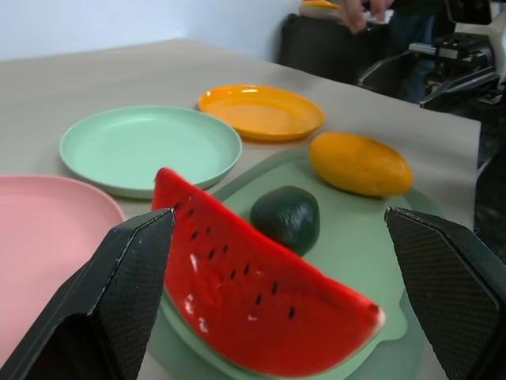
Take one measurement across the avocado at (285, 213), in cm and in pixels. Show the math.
Actual span ≈ 5.3 cm
Endpoints: (259, 198), (318, 232)
Span in pixels = √((318 - 259)² + (232 - 198)²) = 68 px
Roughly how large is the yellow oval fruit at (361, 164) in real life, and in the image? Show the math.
Actual span ≈ 10.4 cm
Endpoints: (309, 152), (412, 177)
Span in pixels = √((412 - 309)² + (177 - 152)²) = 106 px
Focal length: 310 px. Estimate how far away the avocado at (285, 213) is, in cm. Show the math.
Distance from the camera = focal length × actual span / span in pixels = 310 × 5.3 / 68 = 24.2 cm
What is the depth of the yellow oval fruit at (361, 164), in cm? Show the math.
Distance from the camera = focal length × actual span / span in pixels = 310 × 10.4 / 106 = 30.4 cm
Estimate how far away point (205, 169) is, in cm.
34.1
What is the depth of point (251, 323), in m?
0.159
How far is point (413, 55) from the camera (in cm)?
31.9
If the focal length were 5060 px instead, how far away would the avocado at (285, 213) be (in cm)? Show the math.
Distance from the camera = focal length × actual span / span in pixels = 5060 × 5.3 / 68 = 394.4 cm
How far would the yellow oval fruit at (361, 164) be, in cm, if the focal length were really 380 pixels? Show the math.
Distance from the camera = focal length × actual span / span in pixels = 380 × 10.4 / 106 = 37.3 cm
